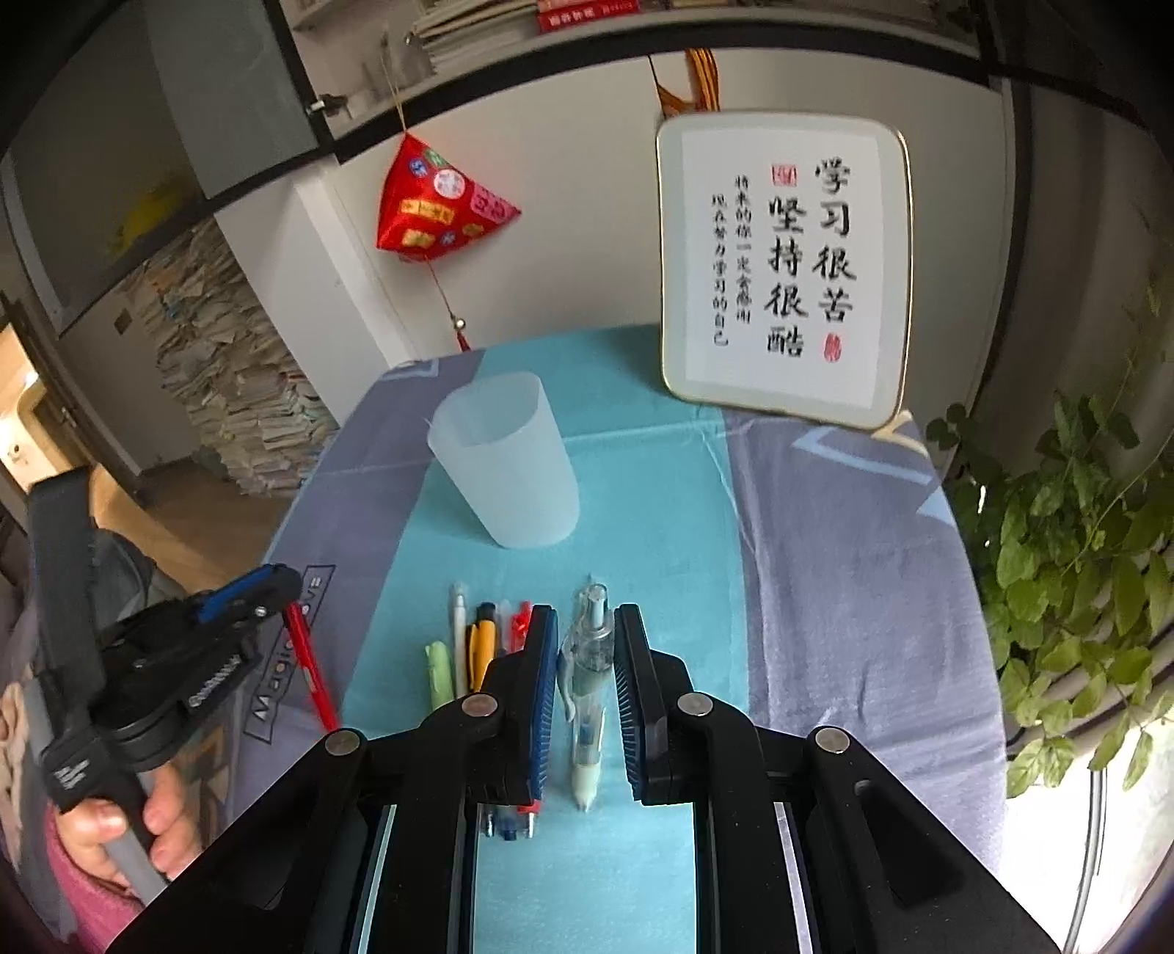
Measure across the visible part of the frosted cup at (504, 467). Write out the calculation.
Actual size ≈ 11.7 cm
Endpoints: (473, 380), (533, 548)
Size in the image = sqrt((533 - 473)^2 + (548 - 380)^2) = 178 px
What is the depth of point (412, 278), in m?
0.664
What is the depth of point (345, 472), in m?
0.423
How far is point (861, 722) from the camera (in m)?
0.175
